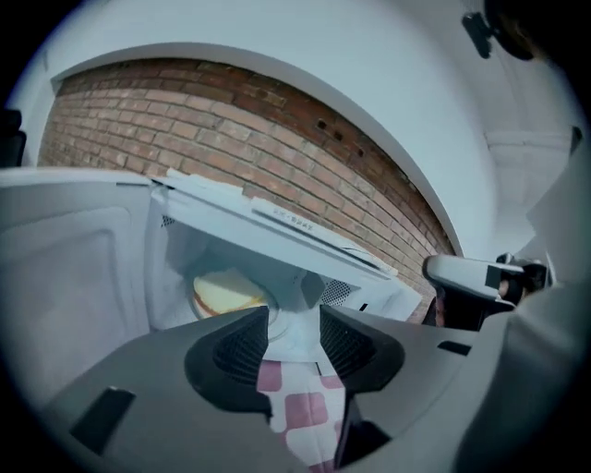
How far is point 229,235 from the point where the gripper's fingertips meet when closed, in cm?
9.5

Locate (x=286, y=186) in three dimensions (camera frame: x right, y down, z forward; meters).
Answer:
(-0.029, -0.181, 0.480)

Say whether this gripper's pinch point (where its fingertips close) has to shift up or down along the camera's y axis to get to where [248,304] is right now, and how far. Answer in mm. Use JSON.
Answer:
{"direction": "down", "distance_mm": 83}

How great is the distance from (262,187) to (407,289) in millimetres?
487

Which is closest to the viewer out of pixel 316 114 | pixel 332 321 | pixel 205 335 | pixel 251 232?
pixel 205 335

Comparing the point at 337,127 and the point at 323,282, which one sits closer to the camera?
the point at 323,282

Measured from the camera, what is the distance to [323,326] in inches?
3.63

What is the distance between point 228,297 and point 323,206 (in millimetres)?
442

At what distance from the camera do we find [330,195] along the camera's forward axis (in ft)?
1.711

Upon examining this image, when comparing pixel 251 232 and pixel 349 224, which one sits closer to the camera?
pixel 251 232

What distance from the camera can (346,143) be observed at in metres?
0.475

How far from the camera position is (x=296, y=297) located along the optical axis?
0.360m

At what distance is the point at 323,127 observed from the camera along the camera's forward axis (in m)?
0.443

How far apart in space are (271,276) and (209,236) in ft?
0.723

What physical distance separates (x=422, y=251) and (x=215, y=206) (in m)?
1.150

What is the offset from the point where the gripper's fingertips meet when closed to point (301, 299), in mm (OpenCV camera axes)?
(9, 109, 229)

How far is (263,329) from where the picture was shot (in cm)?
8.8

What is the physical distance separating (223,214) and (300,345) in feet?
0.931

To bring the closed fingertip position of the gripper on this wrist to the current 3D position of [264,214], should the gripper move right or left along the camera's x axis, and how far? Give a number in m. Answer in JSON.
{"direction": "left", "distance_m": 0.042}

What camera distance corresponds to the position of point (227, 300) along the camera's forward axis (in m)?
0.232

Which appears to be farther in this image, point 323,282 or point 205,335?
point 323,282

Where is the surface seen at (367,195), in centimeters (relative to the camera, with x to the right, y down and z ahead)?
(31.9, -18.1, 55.6)

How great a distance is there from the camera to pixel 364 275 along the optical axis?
0.583 feet

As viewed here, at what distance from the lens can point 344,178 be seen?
1.689ft

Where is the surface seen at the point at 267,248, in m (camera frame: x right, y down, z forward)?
(-0.029, 0.012, 0.143)

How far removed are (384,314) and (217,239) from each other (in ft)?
1.430

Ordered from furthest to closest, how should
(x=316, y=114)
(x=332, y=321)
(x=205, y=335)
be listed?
(x=316, y=114) → (x=332, y=321) → (x=205, y=335)
